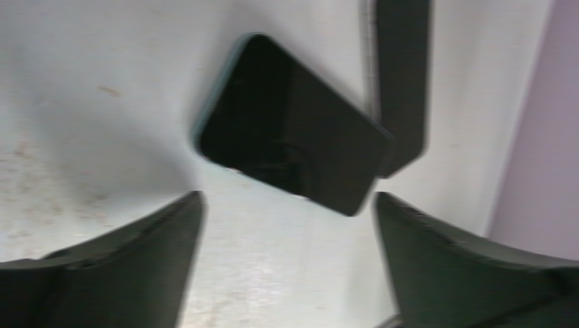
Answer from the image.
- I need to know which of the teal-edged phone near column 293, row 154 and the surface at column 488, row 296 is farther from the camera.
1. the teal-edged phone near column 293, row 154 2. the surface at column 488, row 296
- 1
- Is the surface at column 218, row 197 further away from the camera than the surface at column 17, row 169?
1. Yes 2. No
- 1
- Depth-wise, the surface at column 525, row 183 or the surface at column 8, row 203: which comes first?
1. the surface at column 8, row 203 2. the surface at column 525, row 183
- 1
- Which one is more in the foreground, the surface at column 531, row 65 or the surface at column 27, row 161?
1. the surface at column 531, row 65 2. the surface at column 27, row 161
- 2
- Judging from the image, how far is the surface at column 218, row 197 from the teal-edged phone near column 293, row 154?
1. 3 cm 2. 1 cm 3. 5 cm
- 3
